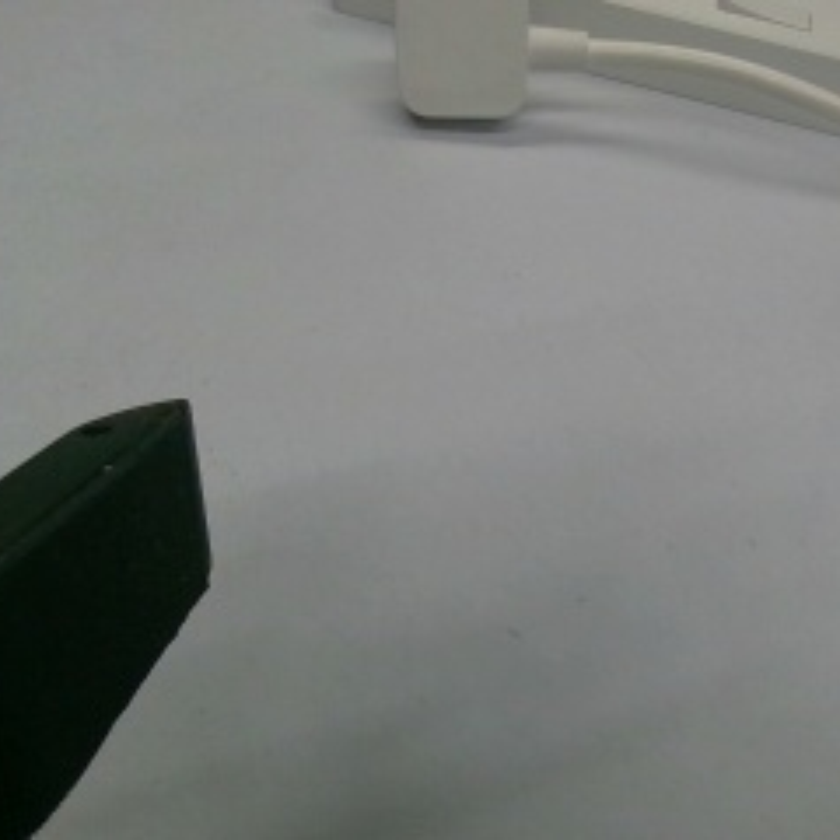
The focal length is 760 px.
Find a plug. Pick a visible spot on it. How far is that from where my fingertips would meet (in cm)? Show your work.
Where the fingertips would meet: pixel (586, 470), depth: about 11.4 cm
Plug: pixel (463, 36), depth: about 20.3 cm
Ahead = object depth - fingertip depth = 20.3 - 11.4 = 8.9 cm
Right of the fingertips: about -2.5 cm
Down from the fingertips: about -11.1 cm
Distance = sqrt(ahead^2 + right^2 + down^2) = sqrt(8.9^2 + (-2.5)^2 + (-11.1)^2) = 14.4 cm
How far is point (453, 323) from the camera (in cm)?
17.7
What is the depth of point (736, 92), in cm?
24.1
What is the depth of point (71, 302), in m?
0.166
